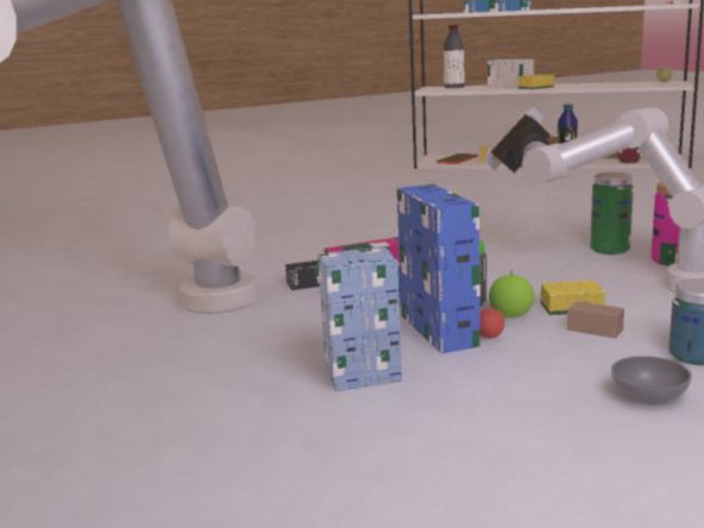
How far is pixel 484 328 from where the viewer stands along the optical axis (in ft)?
3.513

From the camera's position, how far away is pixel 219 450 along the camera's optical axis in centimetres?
84.6

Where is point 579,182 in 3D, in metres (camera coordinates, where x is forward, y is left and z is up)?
(2.085, -0.622, 0.223)

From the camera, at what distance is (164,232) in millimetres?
1790

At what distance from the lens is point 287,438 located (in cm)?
86.1

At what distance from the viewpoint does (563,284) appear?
118.8cm

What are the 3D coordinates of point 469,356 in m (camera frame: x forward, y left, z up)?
(1.039, -0.158, -0.124)

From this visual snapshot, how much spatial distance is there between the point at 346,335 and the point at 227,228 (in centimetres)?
36.5

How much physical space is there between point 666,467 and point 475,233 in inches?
15.29

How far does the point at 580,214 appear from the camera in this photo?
1745mm

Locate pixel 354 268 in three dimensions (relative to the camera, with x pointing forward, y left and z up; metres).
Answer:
(0.922, -0.004, -0.005)

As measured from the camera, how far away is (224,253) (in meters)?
1.227

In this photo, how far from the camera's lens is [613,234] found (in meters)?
1.421

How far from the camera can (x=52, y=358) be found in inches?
44.09

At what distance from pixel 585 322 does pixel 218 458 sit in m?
0.549
